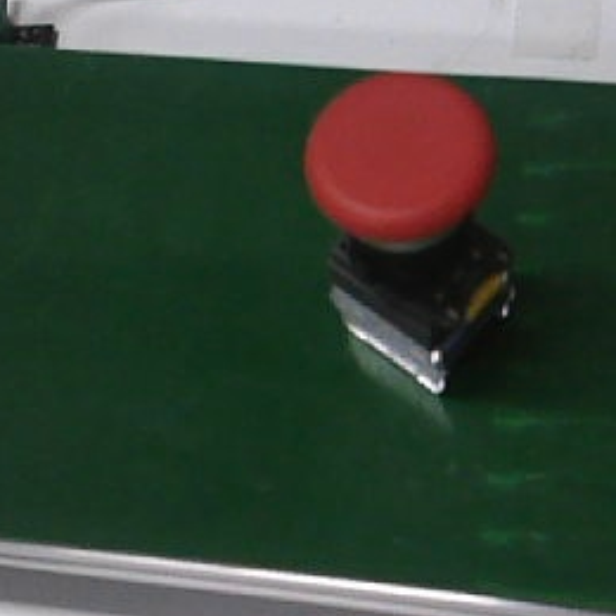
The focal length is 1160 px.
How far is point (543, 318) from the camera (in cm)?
29.8
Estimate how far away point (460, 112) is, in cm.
23.6
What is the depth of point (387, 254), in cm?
26.0
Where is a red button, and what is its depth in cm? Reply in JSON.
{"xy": [401, 155], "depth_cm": 23.4}
